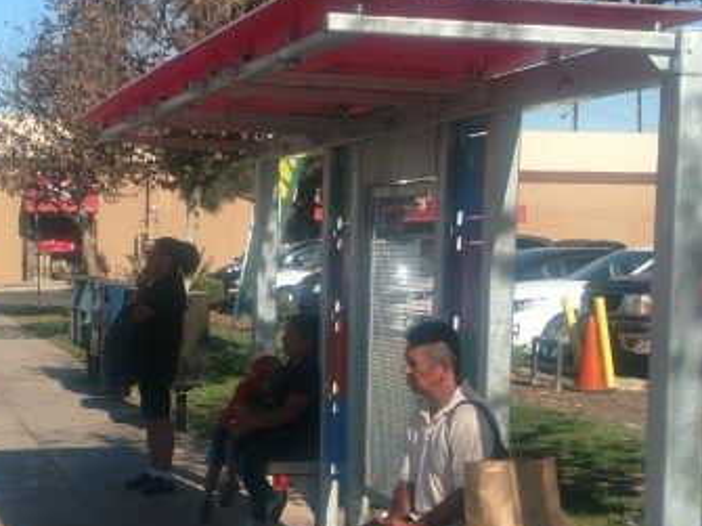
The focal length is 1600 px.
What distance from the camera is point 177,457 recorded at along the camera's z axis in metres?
12.2

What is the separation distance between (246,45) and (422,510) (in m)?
1.85

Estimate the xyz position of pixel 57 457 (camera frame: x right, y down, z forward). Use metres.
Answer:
(-2.25, 1.49, 12.12)

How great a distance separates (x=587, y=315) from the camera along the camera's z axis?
18053 millimetres

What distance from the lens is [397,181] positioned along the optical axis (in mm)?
7449

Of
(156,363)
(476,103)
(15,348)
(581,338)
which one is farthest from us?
(15,348)

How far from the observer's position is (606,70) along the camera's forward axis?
5.43 meters

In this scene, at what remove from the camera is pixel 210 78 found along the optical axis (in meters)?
6.55

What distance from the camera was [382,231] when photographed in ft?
25.5

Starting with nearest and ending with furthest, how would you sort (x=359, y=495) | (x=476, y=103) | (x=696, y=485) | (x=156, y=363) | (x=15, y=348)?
(x=696, y=485)
(x=476, y=103)
(x=359, y=495)
(x=156, y=363)
(x=15, y=348)

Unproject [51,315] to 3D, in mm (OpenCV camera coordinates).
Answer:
(-6089, 1056, 32321)

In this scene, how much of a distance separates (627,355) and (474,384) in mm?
11565

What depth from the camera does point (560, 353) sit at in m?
16.0

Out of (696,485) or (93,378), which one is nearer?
(696,485)

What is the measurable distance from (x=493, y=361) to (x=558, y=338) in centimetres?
1003

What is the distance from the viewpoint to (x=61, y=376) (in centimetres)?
1897

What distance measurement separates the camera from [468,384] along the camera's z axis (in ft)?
20.0

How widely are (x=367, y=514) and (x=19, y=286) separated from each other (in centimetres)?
4611

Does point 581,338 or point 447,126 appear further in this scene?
point 581,338

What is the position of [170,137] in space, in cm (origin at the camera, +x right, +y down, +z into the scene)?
(-107, -74, 950)

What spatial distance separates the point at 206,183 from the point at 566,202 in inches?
1199

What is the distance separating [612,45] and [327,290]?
3802 millimetres

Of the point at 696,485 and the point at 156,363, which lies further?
the point at 156,363
